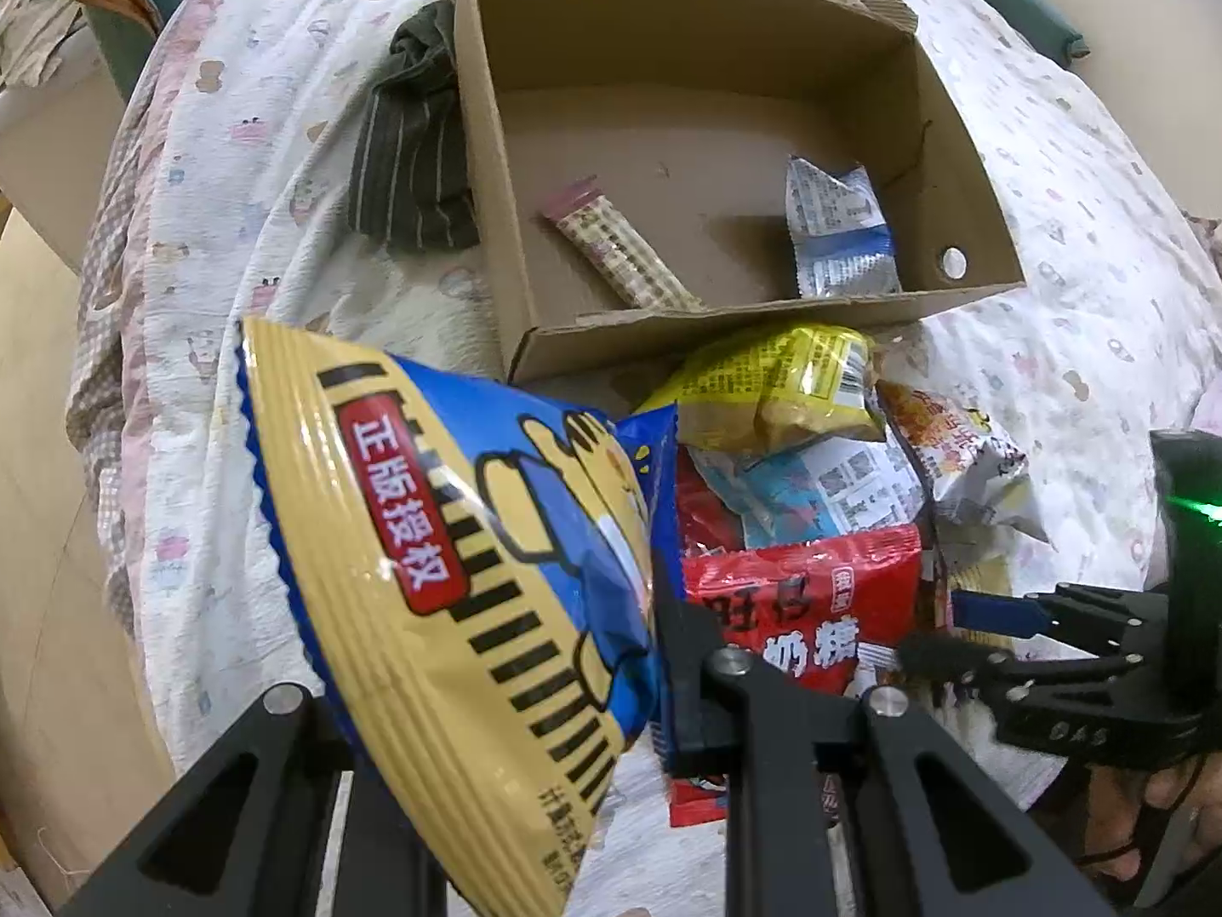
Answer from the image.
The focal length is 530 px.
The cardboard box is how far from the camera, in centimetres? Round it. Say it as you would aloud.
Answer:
Twenty-seven centimetres
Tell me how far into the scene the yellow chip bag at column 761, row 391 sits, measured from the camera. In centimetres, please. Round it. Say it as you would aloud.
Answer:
Seventeen centimetres
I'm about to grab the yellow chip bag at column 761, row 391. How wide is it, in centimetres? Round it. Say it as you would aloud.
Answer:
Five centimetres
